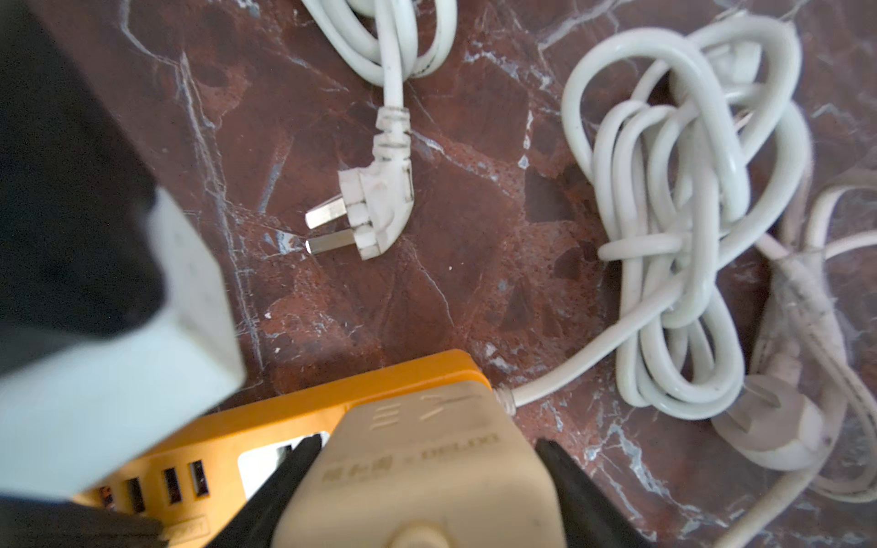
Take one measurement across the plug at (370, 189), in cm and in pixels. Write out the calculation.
Real span: about 3.0 cm
Edges: (343, 170), (409, 216)
Span in the image = sqrt((409 - 343)^2 + (216 - 170)^2) = 80 px
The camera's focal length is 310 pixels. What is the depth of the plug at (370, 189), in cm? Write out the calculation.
Depth = focal length * real span / span in the image = 310 * 3.0 / 80 = 11.6 cm
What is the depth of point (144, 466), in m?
0.109
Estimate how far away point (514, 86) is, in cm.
15.5
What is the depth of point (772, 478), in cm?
16.7
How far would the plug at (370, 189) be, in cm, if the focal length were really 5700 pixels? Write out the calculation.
Depth = focal length * real span / span in the image = 5700 * 3.0 / 80 = 213.8 cm
